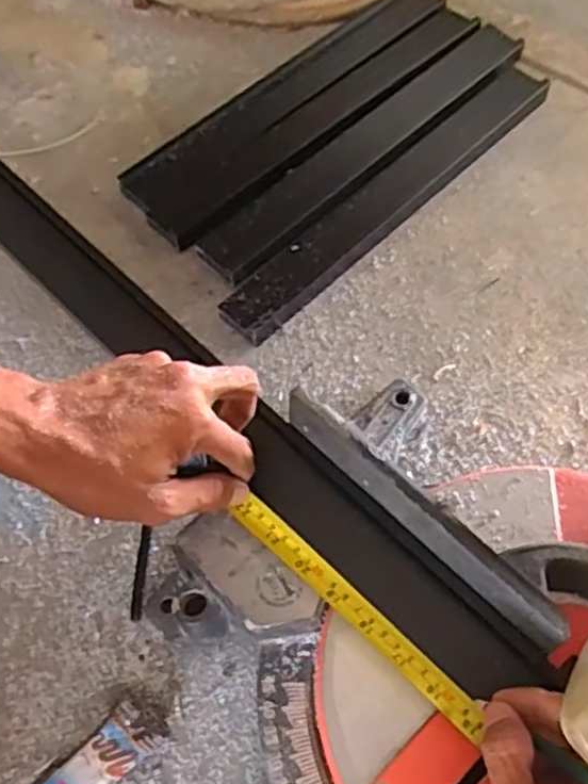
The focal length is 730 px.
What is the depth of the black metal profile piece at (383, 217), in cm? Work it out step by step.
Opposite edges: (233, 328), (531, 76)
True span: about 34.5 cm
Span in the image = sqrt((531 - 233)^2 + (328 - 76)^2) = 390 px
Depth = focal length * true span / span in the image = 730 * 34.5 / 390 = 64.6 cm
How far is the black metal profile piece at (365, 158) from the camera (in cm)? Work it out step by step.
Opposite edges: (212, 266), (508, 38)
True span: about 33.8 cm
Span in the image = sqrt((508 - 212)^2 + (266 - 38)^2) = 374 px
Depth = focal length * true span / span in the image = 730 * 33.8 / 374 = 66.0 cm
